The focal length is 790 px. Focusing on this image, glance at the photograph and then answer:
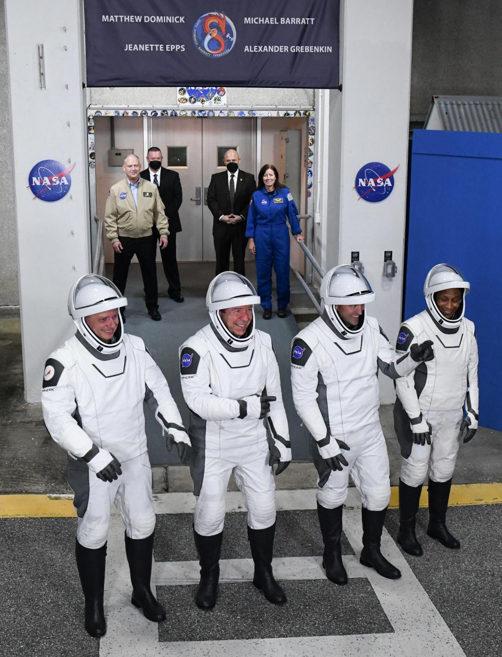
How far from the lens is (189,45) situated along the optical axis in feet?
23.3

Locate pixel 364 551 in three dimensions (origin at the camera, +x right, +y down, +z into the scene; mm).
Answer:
(718, 1415, 5016)

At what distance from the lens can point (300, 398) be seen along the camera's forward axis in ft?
15.3

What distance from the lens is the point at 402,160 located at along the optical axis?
7.49 metres

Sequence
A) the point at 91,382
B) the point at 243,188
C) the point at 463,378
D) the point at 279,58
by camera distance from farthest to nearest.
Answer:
1. the point at 243,188
2. the point at 279,58
3. the point at 463,378
4. the point at 91,382

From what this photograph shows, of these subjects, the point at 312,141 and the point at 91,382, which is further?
the point at 312,141

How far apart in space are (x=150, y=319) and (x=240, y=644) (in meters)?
4.61

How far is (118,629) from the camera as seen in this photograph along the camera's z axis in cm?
440

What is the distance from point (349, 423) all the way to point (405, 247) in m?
3.88

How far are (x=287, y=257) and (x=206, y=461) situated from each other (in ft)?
13.9

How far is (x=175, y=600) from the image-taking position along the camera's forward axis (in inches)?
184

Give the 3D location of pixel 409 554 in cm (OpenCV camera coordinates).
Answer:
(103, 148, 517)

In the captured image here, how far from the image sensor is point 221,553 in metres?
5.19

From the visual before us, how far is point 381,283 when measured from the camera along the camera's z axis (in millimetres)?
7691

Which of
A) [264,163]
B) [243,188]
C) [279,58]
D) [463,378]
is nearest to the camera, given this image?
[463,378]

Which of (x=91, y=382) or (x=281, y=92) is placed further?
(x=281, y=92)

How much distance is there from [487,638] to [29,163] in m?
5.46

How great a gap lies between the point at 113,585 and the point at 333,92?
4.98m

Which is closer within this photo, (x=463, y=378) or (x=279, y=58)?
(x=463, y=378)

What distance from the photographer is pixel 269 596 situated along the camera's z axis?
464cm

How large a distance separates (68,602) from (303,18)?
536 centimetres

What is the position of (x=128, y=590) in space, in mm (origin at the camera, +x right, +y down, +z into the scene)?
(-742, 1583, 4781)

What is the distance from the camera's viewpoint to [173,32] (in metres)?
7.07
